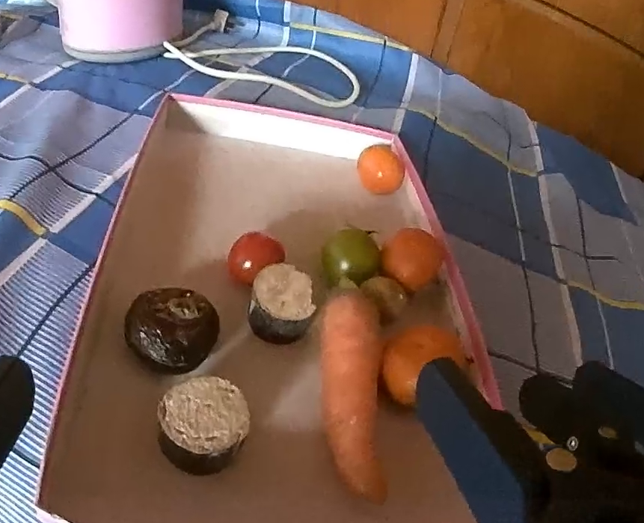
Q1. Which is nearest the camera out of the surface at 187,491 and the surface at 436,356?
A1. the surface at 187,491

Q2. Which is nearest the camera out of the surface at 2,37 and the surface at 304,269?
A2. the surface at 304,269

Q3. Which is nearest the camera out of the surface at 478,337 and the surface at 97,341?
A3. the surface at 97,341

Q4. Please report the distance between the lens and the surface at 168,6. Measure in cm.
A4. 42 centimetres

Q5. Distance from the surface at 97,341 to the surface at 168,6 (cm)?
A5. 39 centimetres

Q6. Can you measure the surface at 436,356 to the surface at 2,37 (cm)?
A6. 60 centimetres

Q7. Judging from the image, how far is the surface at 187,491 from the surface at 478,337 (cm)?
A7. 16 centimetres

